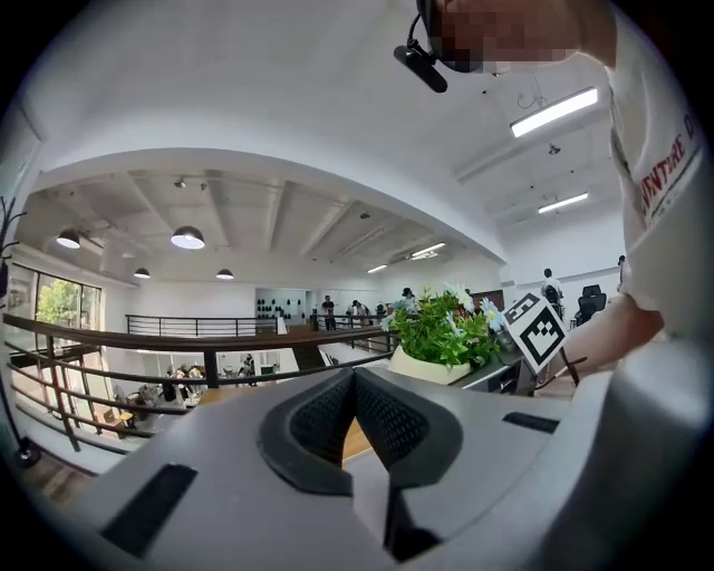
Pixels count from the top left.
more distant of point <434, 148> / point <316, 152> = point <434, 148>
point <462, 177> depth estimate = 2.50m
measured depth of point <459, 151> = 2.12m
point <421, 157> distance to camera = 2.01m
point <300, 138> camera depth = 1.03m
point <198, 299> depth value = 4.50m
